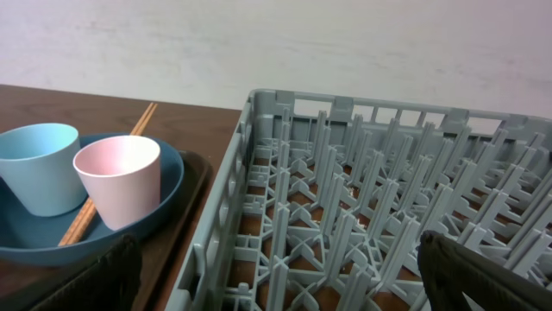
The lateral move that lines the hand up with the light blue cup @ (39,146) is 26 cm left.
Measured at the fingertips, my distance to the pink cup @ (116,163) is 27 cm.
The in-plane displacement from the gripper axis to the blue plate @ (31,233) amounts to 25 cm left and 12 cm down.
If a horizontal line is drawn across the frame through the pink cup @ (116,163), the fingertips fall below it.
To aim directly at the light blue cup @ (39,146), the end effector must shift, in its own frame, down.
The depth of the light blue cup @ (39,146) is 31 cm.
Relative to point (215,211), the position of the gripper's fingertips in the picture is lower.
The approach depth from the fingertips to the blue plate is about 15 cm.
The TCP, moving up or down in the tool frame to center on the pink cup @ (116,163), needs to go 6 cm down.
